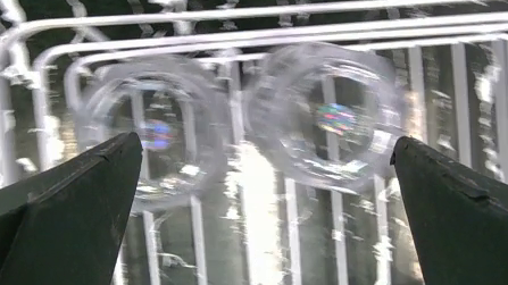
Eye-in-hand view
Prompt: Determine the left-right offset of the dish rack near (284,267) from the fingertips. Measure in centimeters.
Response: 0.9 to the right

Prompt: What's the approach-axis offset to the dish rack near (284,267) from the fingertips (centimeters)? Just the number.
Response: 2.3

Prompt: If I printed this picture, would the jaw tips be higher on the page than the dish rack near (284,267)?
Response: yes

